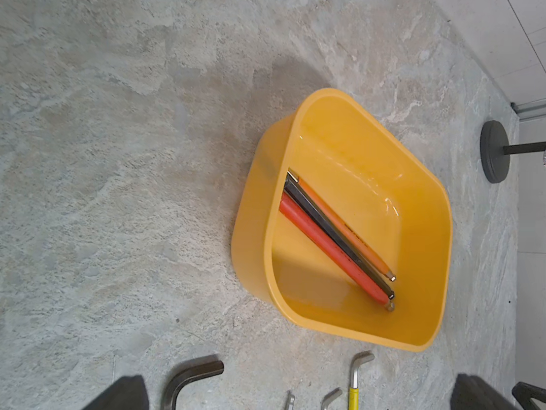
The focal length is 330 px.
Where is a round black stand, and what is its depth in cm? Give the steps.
Position in the image: (494, 140)
Opposite edges: (492, 120), (497, 182)
Span in the image = sqrt((497 - 492)^2 + (182 - 120)^2) = 62 px
Actual span: about 10.9 cm
Depth = focal length * actual span / span in the image = 330 * 10.9 / 62 = 58.0 cm
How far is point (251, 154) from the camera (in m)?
0.27
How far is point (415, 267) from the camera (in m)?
0.37
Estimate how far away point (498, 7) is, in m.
0.52
